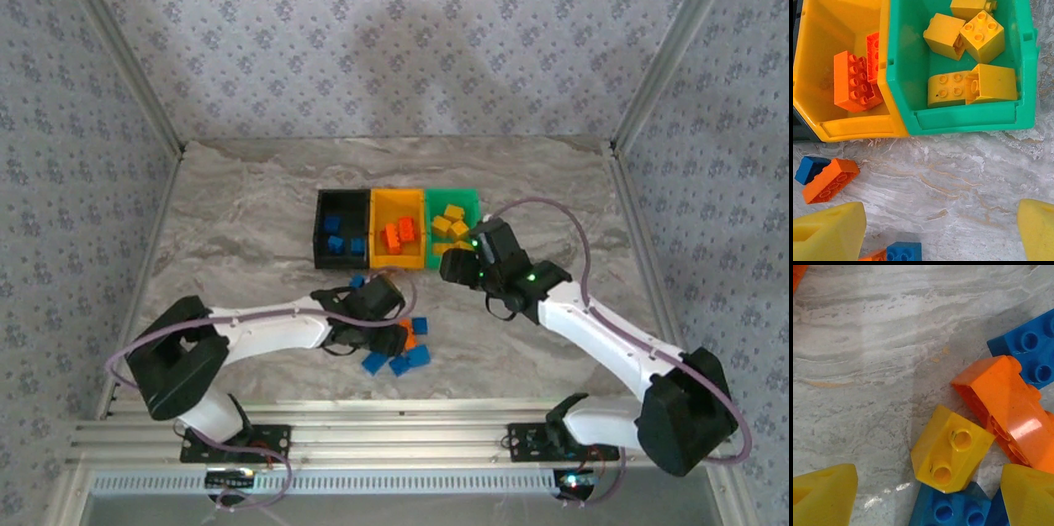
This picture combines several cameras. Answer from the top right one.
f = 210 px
The distance from the fingertips to the green rectangular plastic bin at pixel x=1025, y=71 is 4.6 in.
